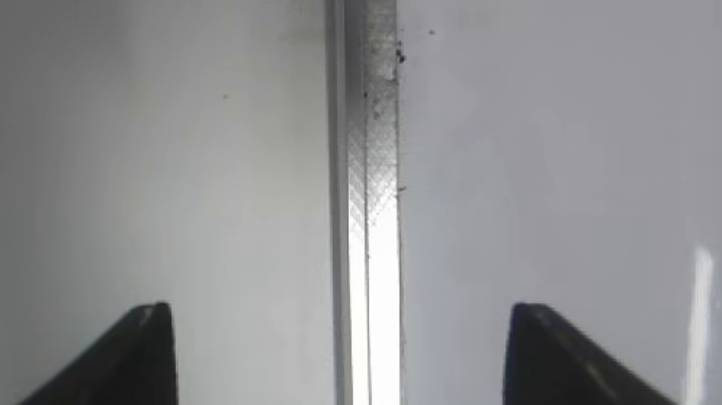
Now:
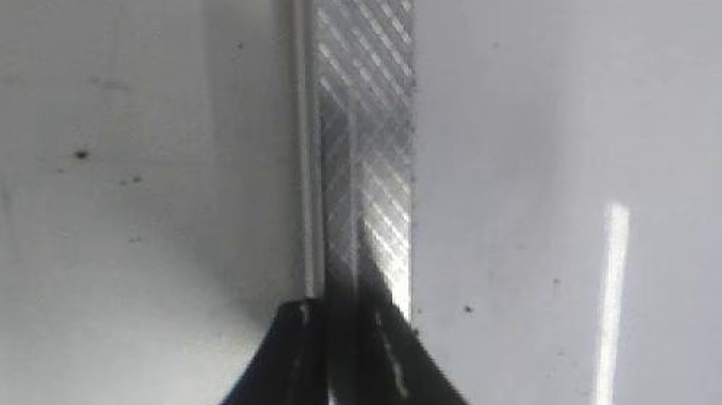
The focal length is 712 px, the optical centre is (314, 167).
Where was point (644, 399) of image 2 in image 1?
[555, 130]
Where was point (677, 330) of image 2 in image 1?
[575, 82]
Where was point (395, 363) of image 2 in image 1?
on the gripper
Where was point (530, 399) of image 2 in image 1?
[476, 118]
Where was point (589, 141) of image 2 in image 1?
out of view
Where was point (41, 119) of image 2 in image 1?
out of view
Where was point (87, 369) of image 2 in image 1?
[207, 64]
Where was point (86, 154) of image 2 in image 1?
out of view
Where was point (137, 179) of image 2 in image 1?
out of view
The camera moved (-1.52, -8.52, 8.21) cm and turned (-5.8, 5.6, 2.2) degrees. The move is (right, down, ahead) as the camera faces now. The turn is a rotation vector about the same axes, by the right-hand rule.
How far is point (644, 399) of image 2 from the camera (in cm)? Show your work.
In image 1: (555, 130)
Lens distortion: small
With the camera's turn undone = (555, 130) rotated by (5.8, -5.6, -2.2) degrees = (479, 51)
Shift in y = 51 - 399 = -348 px
Pixels from centre = 51 - 167 = -116 px
Depth = (focal length * move down - pixels from centre * move ahead) / shift = (712 * (-8.52) - (-116) * 8.21) / (-348) = (-6066.24 - (-952.36)) / (-348) = -5113.88 / (-348) = 14.7 cm
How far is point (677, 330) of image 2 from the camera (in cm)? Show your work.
In image 1: (575, 82)
Lens distortion: small
With the camera's turn undone = (575, 82) rotated by (5.8, -5.6, -2.2) degrees = (498, 3)
Shift in y = 3 - 330 = -327 px
Pixels from centre = 3 - 167 = -164 px
Depth = (focal length * move down - pixels from centre * move ahead) / shift = (712 * (-8.52) - (-164) * 8.21) / (-327) = (-6066.24 - (-1346.44)) / (-327) = -4719.8 / (-327) = 14.4 cm
